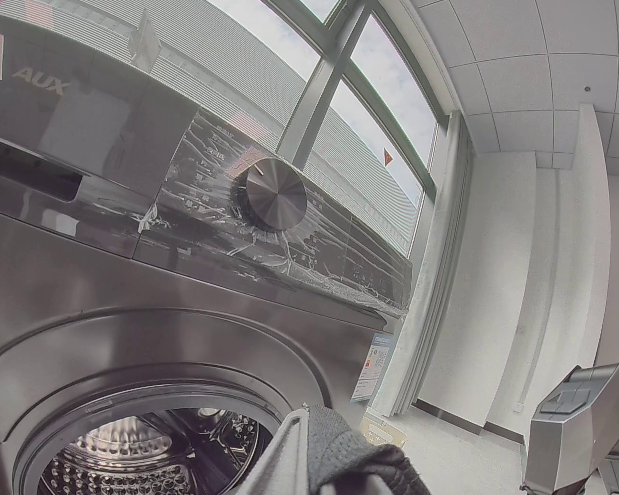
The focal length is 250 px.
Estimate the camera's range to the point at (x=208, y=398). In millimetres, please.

It's roughly 186 mm from the lens.

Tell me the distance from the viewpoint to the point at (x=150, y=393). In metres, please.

The camera is 0.155 m from the point at (x=150, y=393).

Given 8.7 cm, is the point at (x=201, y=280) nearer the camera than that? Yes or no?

No

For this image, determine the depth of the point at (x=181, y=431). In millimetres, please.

Roughly 420 mm from the viewpoint.

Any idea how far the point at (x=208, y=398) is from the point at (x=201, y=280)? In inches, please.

Best guess: 4.3 in.

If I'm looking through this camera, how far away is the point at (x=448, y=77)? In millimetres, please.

It's roughly 1847 mm from the lens.

